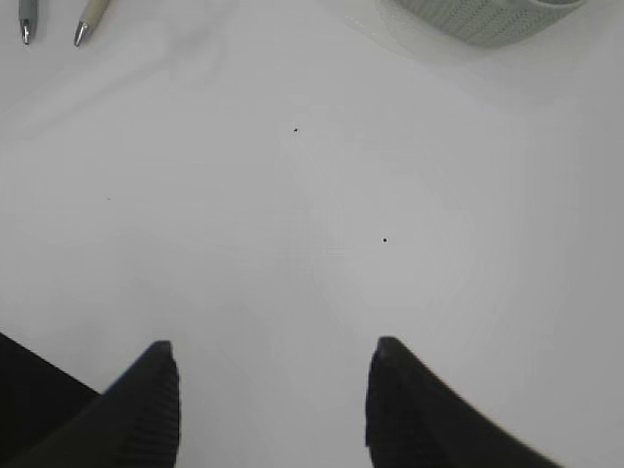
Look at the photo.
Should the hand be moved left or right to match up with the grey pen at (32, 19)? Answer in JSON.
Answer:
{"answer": "left"}
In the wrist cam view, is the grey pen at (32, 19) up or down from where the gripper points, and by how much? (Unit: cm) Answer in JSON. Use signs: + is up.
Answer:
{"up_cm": 5.8}
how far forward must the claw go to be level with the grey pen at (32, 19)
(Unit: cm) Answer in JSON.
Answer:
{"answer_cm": 32.7}
